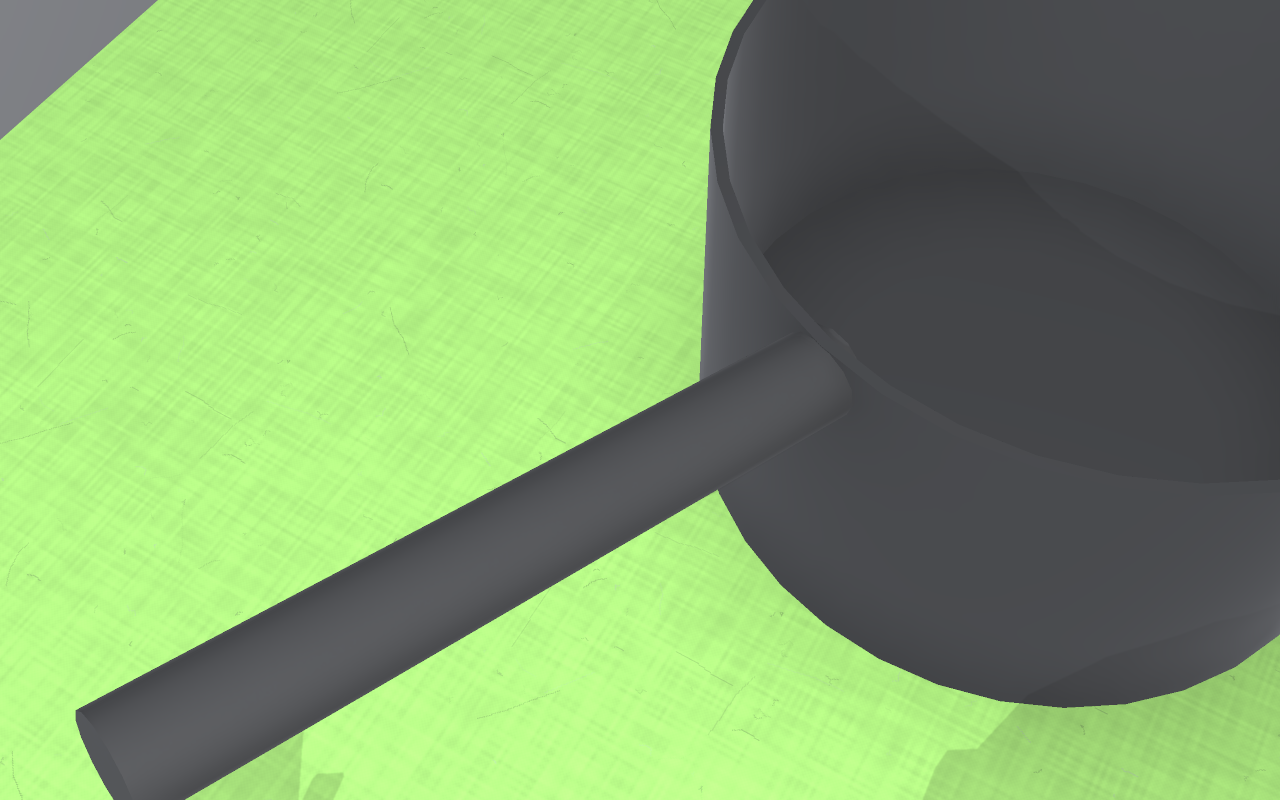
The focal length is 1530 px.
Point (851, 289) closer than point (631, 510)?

no

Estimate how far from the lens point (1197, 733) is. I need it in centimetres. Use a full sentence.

In camera coordinates, point (1197, 733) has a depth of 40.5 cm.

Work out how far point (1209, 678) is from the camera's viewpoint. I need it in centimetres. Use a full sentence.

The camera sees point (1209, 678) at a depth of 41.4 cm.

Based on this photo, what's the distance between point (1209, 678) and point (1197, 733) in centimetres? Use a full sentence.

The 3D distance between point (1209, 678) and point (1197, 733) comes to 1.7 cm.

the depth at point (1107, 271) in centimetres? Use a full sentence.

Along the camera's viewing axis, point (1107, 271) is 48.9 cm out.

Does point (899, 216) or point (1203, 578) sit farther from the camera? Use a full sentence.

Of point (899, 216) and point (1203, 578), the more distant from the viewpoint is point (899, 216).

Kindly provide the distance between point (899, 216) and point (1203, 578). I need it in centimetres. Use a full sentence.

Measured in 3D, the distance from point (899, 216) to point (1203, 578) is 18.9 cm.

